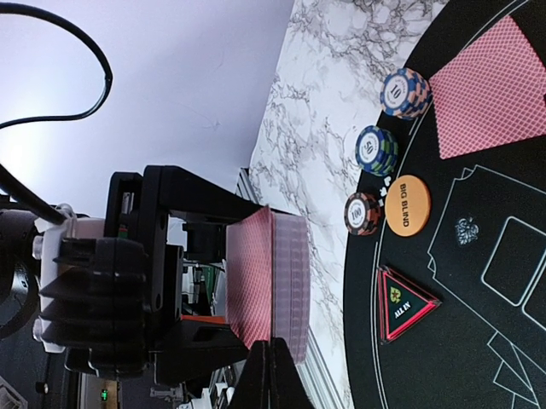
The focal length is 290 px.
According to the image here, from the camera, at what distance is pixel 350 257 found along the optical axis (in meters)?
0.289

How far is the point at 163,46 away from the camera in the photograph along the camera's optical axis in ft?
1.655

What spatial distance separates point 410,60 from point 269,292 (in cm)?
22.9

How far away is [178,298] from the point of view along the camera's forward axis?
177 mm

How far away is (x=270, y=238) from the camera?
0.361ft

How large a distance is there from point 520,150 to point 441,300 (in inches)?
4.55

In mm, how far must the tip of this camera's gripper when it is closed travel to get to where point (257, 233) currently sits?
50

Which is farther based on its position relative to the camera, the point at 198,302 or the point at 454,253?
the point at 198,302

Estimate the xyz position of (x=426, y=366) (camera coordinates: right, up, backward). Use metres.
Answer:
(0.122, -0.125, -0.177)

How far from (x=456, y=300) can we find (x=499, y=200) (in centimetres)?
7.3

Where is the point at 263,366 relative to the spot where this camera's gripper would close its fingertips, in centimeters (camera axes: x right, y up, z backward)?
(-0.2, 0.6, 1.9)

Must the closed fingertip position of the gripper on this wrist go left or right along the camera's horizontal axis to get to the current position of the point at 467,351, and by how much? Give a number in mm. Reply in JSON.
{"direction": "right", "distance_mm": 134}

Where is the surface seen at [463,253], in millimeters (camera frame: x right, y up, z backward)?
(133, -34, -166)

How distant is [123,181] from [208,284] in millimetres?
1005

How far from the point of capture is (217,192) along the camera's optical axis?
0.469ft

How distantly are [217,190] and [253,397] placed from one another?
10.0 cm

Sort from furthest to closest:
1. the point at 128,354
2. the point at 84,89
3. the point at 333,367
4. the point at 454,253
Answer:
the point at 84,89 → the point at 333,367 → the point at 454,253 → the point at 128,354

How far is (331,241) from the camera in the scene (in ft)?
1.078

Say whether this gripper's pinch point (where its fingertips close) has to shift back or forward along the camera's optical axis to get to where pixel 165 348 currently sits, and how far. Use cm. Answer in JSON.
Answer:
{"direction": "forward", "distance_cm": 2.9}

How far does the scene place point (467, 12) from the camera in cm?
15.2

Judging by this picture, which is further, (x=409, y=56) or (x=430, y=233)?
(x=409, y=56)

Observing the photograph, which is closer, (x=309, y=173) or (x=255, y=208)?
(x=255, y=208)

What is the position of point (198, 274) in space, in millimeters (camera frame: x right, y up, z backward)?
(-311, -334, -1309)

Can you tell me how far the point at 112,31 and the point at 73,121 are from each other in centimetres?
22.5

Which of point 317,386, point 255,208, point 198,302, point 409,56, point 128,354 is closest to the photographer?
point 128,354

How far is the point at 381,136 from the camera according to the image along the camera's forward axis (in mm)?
226

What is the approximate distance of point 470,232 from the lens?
0.531 feet
